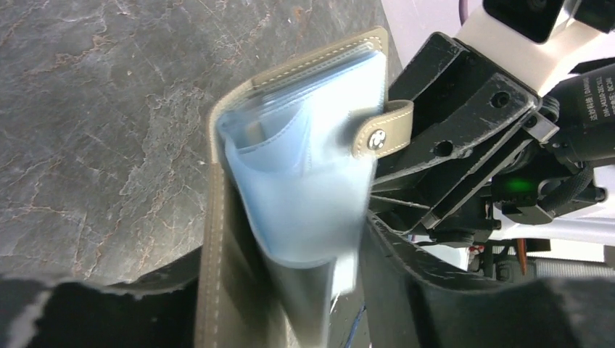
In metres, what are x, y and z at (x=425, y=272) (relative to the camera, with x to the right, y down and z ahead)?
(0.027, 0.023, 0.074)

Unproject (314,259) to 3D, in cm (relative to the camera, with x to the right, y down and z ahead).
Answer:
(0.1, 2.9, 10.6)

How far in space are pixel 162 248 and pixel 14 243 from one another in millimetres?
75

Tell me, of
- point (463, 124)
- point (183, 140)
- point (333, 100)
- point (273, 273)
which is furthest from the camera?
point (183, 140)

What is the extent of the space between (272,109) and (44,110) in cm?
15.8

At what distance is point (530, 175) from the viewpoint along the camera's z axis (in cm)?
25.2

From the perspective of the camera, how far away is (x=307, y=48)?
1.164ft

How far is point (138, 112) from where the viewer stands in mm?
201

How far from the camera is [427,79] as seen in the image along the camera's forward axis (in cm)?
16.2

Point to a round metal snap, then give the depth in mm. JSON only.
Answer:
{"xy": [376, 139], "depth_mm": 99}

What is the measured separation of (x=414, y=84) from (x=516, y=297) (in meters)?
0.145

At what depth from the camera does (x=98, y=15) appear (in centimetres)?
18.5

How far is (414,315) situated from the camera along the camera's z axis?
2.46 inches

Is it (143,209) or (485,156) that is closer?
(485,156)

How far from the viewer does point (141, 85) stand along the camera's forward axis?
20.3 centimetres

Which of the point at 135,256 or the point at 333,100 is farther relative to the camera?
the point at 135,256

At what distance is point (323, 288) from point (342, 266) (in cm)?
1.2

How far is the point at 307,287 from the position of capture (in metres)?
0.107
